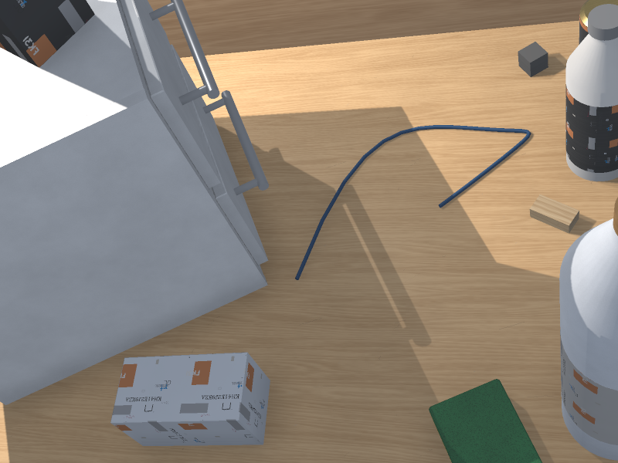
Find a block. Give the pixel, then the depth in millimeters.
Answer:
(554, 213), 771 millimeters

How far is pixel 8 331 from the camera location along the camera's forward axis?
74.9 centimetres

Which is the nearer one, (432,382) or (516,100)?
(432,382)

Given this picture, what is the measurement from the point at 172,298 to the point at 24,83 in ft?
0.856

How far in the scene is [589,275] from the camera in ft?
1.516

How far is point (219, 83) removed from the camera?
102.6 centimetres

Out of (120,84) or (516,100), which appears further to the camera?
(516,100)

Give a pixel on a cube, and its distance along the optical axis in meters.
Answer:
(533, 59), 0.873 meters

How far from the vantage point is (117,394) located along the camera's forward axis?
728 mm

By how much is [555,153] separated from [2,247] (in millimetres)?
554

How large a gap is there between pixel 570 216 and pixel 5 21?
21.23 inches

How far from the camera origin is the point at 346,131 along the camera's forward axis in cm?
92.1

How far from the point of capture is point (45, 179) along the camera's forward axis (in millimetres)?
621

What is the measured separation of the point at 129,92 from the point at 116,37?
0.232ft

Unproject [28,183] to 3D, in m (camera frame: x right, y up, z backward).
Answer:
(-0.222, 0.038, -0.619)

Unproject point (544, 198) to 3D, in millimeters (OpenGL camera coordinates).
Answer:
(237, 33, -783)

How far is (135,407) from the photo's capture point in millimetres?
715

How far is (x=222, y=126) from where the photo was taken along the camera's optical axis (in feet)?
3.220

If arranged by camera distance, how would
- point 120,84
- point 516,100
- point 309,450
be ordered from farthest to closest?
point 516,100 → point 309,450 → point 120,84
